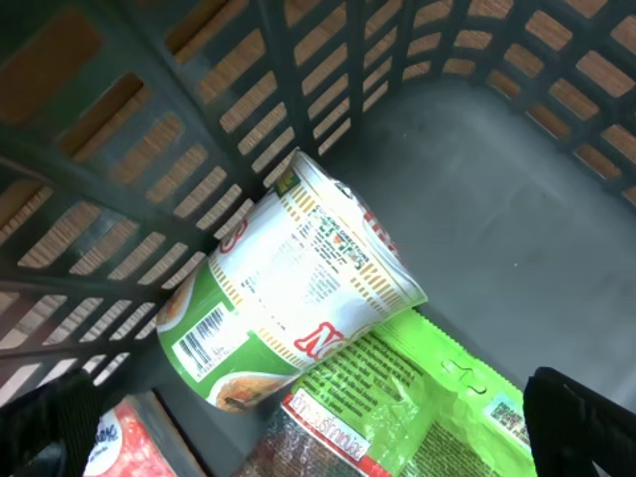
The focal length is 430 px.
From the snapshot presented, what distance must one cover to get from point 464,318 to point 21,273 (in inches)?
8.59

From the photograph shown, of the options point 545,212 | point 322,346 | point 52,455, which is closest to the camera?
point 52,455

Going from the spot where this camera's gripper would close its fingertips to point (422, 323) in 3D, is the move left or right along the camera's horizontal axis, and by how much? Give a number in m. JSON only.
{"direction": "right", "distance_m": 0.062}

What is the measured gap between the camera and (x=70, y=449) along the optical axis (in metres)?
0.08

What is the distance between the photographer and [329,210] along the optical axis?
0.570ft

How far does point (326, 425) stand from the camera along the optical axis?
0.756 ft

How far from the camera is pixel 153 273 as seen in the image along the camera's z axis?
0.20 m

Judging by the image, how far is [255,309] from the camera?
18.5 centimetres

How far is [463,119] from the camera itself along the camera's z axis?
26.4 centimetres

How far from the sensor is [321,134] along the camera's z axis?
225 millimetres

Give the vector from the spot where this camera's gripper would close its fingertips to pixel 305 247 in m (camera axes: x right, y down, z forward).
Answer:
(-0.003, -0.030, 0.082)

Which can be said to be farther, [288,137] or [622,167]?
[622,167]

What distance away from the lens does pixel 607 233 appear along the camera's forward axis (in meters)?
0.25

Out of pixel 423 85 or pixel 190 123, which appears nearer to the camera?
pixel 190 123

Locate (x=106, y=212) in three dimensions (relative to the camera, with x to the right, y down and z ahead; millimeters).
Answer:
(-70, -9, 141)

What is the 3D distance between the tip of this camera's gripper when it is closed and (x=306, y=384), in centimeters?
14.8

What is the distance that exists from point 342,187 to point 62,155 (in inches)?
3.95

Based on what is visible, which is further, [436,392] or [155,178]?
[436,392]

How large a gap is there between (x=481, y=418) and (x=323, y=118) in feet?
0.58

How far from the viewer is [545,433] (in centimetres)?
8.8

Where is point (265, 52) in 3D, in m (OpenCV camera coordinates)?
(-0.017, -0.062, 0.142)

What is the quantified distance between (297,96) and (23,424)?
14.6cm

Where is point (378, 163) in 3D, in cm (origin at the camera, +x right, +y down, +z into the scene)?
(3.7, -4.6, 26.7)

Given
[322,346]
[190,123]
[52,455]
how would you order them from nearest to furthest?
[52,455]
[190,123]
[322,346]

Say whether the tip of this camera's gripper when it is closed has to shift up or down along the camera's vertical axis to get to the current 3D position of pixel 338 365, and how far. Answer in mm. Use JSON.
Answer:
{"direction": "down", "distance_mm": 36}

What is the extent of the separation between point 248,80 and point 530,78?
6.18 inches

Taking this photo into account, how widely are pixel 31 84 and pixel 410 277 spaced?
14.3 cm
